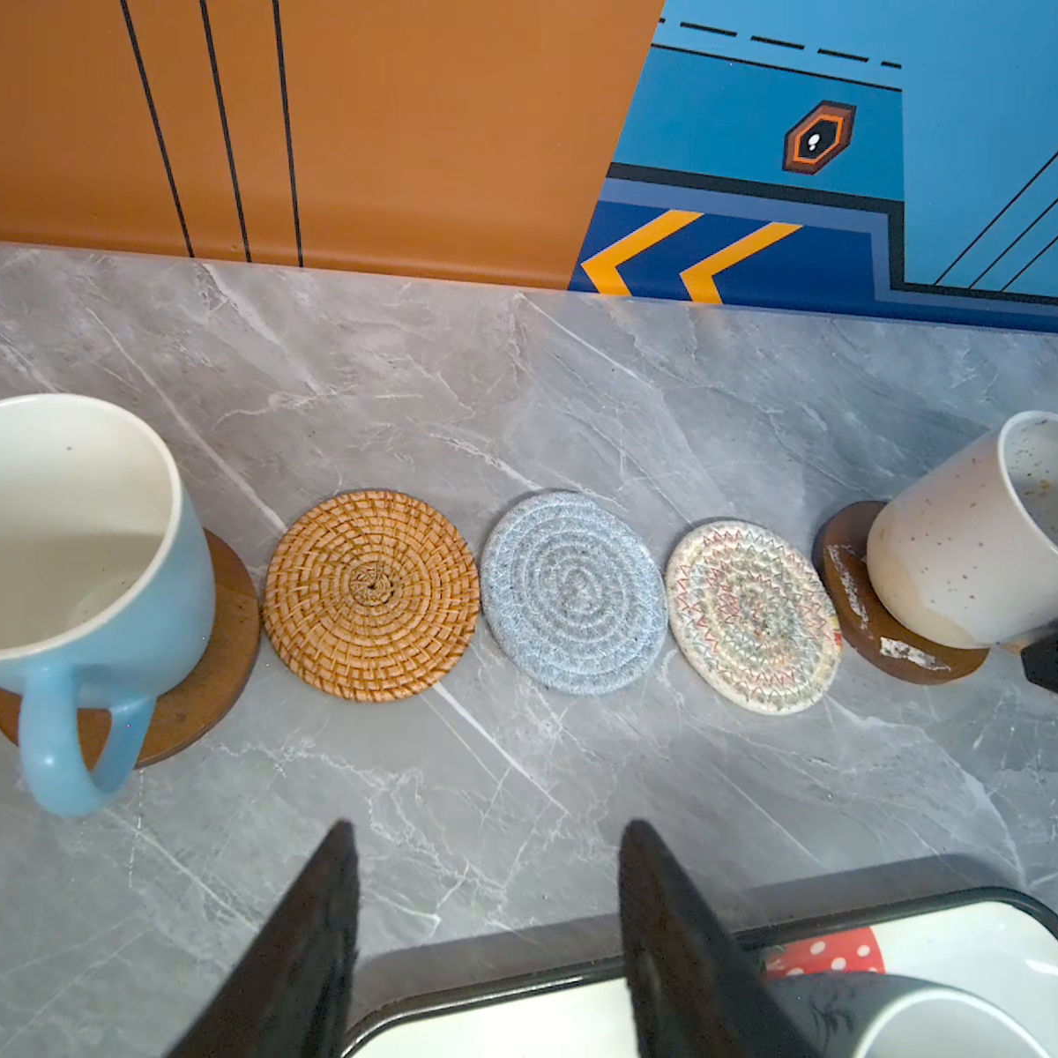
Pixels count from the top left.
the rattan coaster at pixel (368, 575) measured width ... 10.5 centimeters
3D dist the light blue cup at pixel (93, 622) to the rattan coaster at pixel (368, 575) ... 14.5 centimeters
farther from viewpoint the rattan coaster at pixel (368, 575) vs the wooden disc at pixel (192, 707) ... the rattan coaster
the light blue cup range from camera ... 16.6 centimeters
